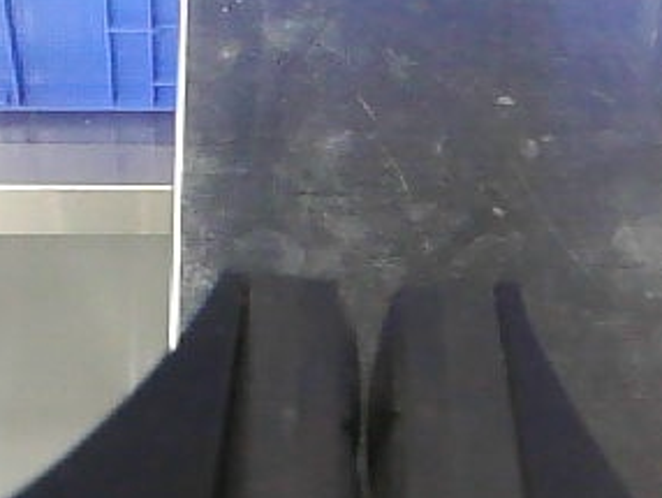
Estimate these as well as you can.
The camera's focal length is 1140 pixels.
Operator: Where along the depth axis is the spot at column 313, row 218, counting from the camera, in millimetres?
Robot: The range from the camera to the spot at column 313, row 218 is 287 mm.
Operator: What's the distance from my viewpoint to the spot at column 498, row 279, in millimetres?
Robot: The z-distance from the camera to the spot at column 498, row 279 is 284 mm.
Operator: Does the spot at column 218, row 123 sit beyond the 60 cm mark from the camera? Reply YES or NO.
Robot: NO
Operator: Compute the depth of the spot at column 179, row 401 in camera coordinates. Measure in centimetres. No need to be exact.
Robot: From the lens, the spot at column 179, row 401 is about 9 cm away.
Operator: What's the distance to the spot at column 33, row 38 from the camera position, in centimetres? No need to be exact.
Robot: The camera sees the spot at column 33, row 38 at a depth of 73 cm.
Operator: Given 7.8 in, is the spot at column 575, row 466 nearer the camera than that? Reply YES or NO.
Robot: YES
